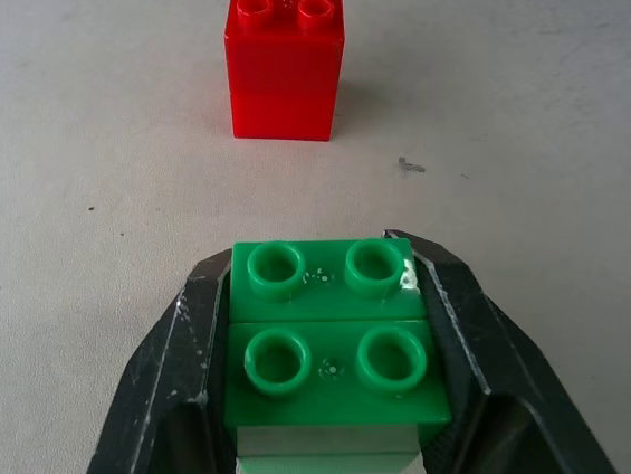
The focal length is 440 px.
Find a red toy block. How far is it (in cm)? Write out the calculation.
Position in the image: (285, 55)
Edges: (226, 52), (342, 52)
Size in pixels = 342 - 226 = 116 px
True size ≈ 3.2 cm
Depth = focal length × true size / size in pixels = 440 × 3.2 / 116 = 12.1 cm
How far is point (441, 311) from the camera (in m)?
0.068
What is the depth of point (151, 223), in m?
0.135
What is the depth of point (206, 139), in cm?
15.0
